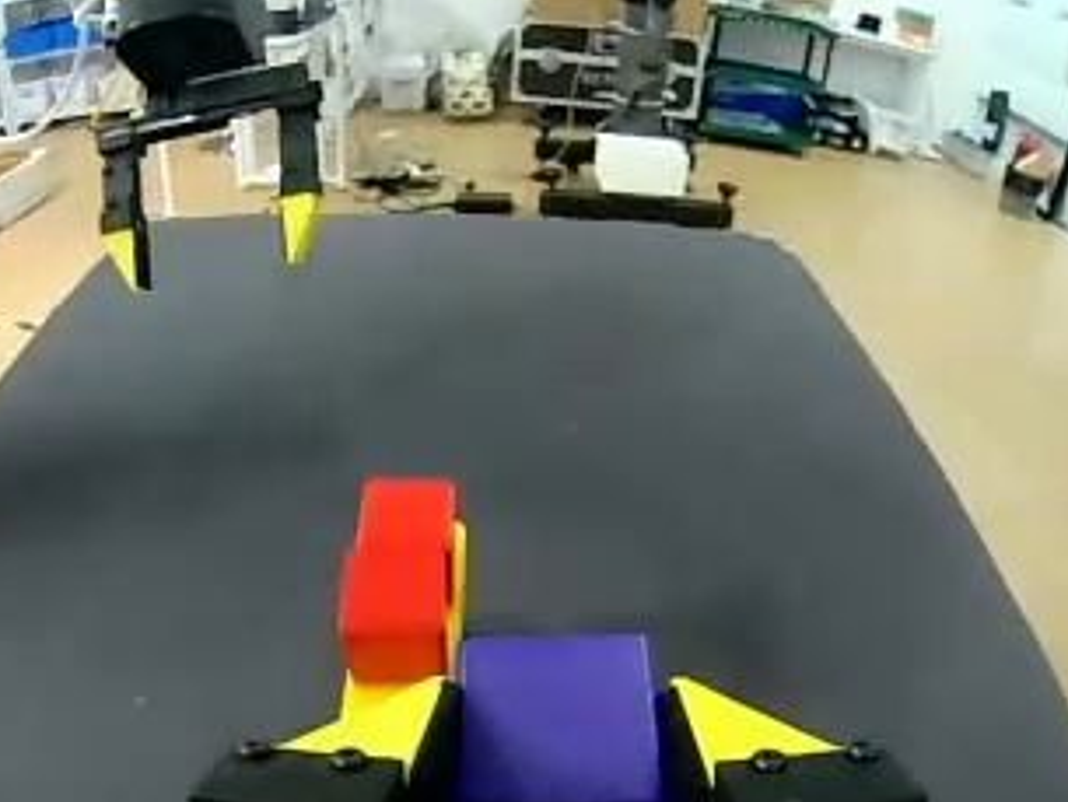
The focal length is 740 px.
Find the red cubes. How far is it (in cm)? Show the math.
Location: (400, 576)
Endpoints: (341, 581), (460, 581)
Size in pixels = 460 − 341 = 119 px
True size ≈ 3.5 cm
Depth = focal length × true size ÷ size in pixels = 740 × 3.5 ÷ 119 = 21.8 cm
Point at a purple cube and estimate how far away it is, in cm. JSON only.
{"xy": [558, 747], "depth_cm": 9.2}
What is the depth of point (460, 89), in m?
3.564
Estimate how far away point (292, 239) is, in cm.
35.5
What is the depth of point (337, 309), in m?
0.545
